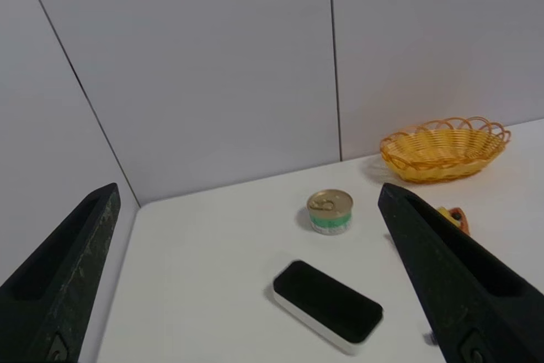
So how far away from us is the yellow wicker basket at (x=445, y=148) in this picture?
56.0 centimetres.

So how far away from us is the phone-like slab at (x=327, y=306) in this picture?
39.3 centimetres.

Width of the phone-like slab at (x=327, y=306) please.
6.3 centimetres.

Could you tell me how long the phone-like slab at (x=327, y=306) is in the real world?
12.2 centimetres.

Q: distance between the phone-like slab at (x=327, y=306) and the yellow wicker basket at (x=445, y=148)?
35.4 centimetres.

